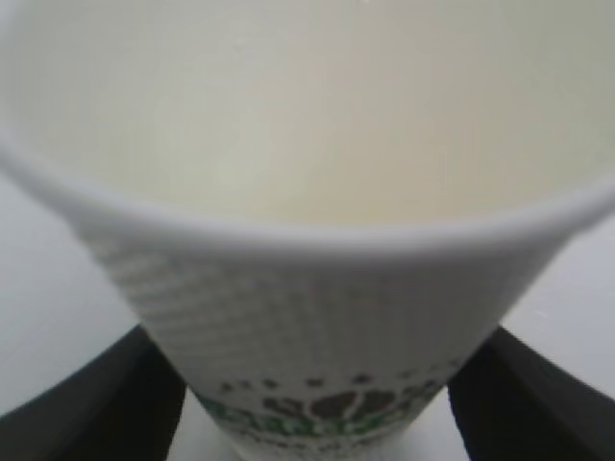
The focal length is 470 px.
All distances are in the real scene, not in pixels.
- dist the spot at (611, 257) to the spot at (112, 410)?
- Approximately 18.7 centimetres.
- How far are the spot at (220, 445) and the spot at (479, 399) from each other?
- Approximately 7.8 centimetres.
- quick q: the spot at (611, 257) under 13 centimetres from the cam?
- Nope.
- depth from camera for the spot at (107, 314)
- Approximately 16.5 centimetres.
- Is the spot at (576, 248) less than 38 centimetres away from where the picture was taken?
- Yep.
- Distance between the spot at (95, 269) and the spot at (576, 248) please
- Approximately 18.7 centimetres.
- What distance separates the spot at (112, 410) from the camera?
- Approximately 7.4 centimetres.
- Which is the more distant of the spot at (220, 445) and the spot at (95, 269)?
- The spot at (95, 269).
